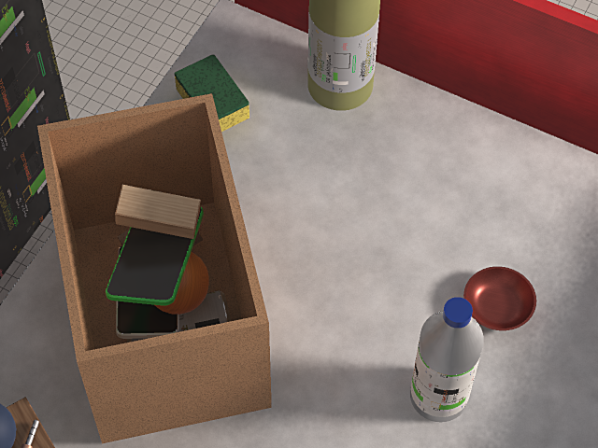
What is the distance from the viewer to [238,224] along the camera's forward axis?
4.922 ft

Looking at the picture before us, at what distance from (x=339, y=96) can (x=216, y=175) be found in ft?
0.863

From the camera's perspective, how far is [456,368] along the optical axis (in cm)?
149.3

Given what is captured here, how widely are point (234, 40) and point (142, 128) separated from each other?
35.2 cm

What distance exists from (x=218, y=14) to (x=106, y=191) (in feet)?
1.206

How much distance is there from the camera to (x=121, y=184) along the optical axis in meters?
1.685

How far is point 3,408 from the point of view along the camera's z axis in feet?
4.719

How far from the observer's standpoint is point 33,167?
243.8cm

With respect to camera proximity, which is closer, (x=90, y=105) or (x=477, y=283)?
(x=477, y=283)

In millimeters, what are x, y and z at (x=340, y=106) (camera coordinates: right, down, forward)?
(55, -155, 1840)

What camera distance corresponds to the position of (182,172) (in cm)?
169.4

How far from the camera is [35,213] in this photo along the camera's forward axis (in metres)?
2.528

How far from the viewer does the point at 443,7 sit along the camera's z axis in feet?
5.956

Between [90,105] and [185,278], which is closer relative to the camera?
[185,278]

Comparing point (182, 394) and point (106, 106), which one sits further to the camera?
point (106, 106)

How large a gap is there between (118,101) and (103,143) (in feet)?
3.679

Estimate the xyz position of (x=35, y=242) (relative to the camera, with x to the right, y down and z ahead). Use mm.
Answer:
(-482, 33, 2546)

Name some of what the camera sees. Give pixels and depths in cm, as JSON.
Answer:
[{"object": "block", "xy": [157, 211], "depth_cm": 155.7}, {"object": "sponge", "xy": [217, 83], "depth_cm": 182.4}]
